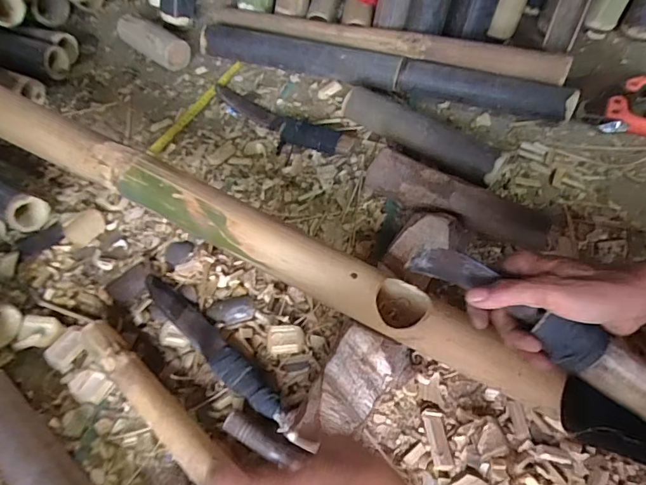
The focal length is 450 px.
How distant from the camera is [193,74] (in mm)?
842

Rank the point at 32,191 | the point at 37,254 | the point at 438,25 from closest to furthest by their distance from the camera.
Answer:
1. the point at 37,254
2. the point at 32,191
3. the point at 438,25

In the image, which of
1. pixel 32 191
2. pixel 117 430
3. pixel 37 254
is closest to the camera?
pixel 117 430

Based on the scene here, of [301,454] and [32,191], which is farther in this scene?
[32,191]

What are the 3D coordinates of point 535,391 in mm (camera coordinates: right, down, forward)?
(213, 149, 448)

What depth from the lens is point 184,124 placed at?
777 mm

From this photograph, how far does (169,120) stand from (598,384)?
724 mm

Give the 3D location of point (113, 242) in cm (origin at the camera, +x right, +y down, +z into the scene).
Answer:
(-30.7, 0.0, 65.7)

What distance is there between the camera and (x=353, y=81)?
775 mm

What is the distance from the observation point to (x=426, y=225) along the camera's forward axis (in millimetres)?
574

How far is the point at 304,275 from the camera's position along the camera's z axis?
0.499 meters

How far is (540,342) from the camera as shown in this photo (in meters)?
0.379

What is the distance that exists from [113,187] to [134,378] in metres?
0.232

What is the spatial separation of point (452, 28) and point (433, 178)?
37.0cm

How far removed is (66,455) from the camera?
48.3 centimetres

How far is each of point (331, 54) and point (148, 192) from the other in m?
0.422

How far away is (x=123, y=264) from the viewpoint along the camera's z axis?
0.634m

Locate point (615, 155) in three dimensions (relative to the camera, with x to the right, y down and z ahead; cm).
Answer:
(44.5, -13.2, 68.1)

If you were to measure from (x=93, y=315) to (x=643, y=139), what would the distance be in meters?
0.844

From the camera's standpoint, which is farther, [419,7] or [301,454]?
[419,7]

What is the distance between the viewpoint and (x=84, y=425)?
1.701 ft

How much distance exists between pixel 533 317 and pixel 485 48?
1.595ft

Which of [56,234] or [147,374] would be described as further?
[56,234]
